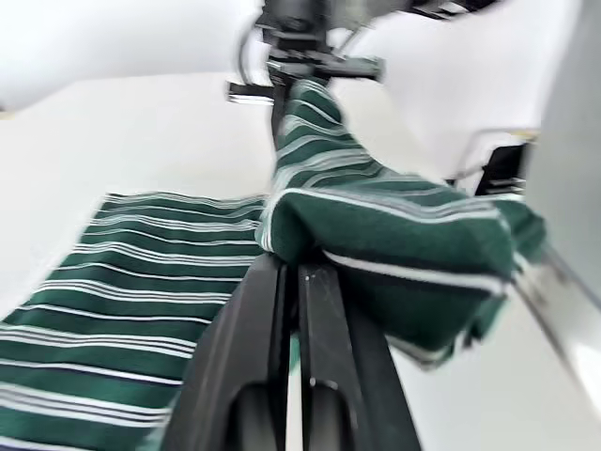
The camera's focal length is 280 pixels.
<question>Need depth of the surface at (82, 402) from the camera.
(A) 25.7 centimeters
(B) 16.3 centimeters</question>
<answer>B</answer>
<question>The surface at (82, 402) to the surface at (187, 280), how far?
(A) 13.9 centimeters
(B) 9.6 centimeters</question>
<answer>B</answer>
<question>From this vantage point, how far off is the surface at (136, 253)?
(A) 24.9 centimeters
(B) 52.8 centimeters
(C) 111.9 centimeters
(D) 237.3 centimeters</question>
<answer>A</answer>
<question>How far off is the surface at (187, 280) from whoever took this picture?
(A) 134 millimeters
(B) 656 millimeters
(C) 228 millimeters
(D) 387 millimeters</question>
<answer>C</answer>
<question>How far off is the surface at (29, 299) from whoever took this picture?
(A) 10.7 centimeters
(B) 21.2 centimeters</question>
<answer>B</answer>
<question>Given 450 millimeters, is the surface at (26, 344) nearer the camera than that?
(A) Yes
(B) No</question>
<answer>A</answer>
